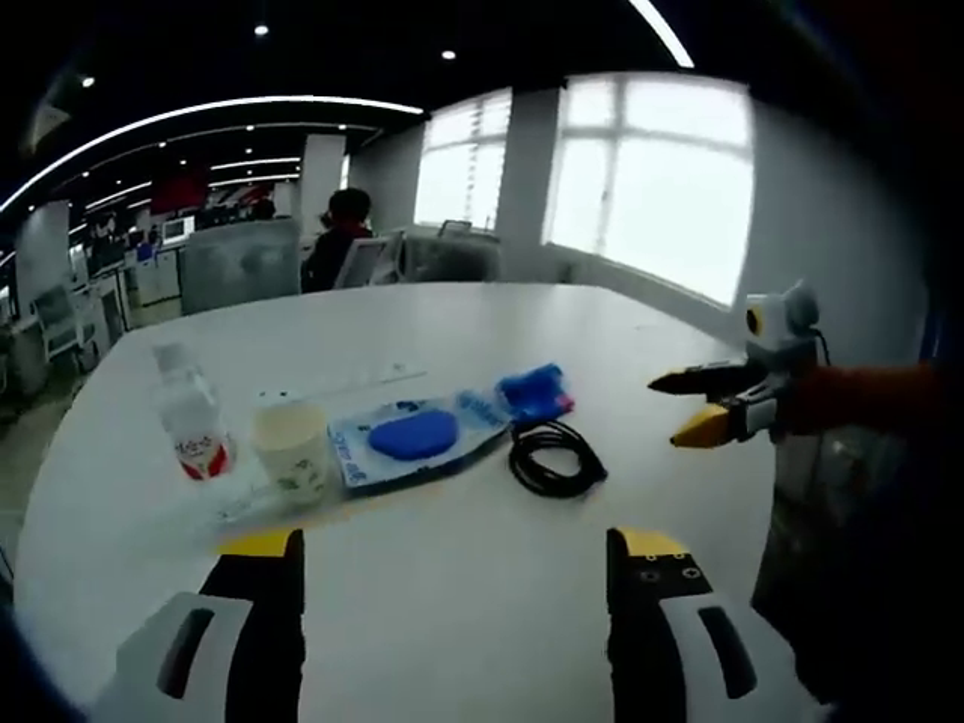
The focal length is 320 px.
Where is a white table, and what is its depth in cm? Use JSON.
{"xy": [452, 603], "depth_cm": 20.3}
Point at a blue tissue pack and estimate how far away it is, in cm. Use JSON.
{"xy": [533, 393], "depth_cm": 45.7}
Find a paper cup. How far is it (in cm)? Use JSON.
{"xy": [292, 449], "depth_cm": 22.5}
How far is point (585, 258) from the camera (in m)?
2.476
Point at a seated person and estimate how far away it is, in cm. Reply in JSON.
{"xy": [339, 234], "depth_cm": 152.0}
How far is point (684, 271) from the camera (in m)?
1.810
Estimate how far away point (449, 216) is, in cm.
389.1
